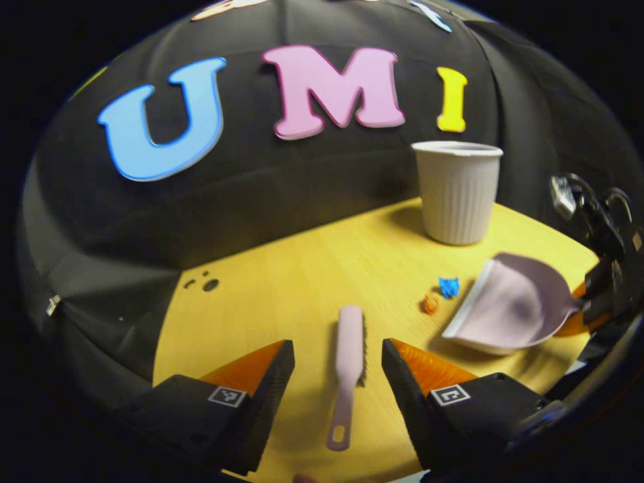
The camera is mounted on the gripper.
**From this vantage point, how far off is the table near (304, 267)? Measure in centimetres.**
53.5 cm.

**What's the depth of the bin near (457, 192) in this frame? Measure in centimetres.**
38.9 cm or so.

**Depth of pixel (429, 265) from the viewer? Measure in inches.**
Depth: 17.1 in.

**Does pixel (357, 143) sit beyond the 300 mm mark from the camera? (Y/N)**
Y

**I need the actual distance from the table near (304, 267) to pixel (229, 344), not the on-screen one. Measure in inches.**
roughly 11.0 in

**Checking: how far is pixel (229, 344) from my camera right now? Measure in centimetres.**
I'd estimate 35.0 cm.

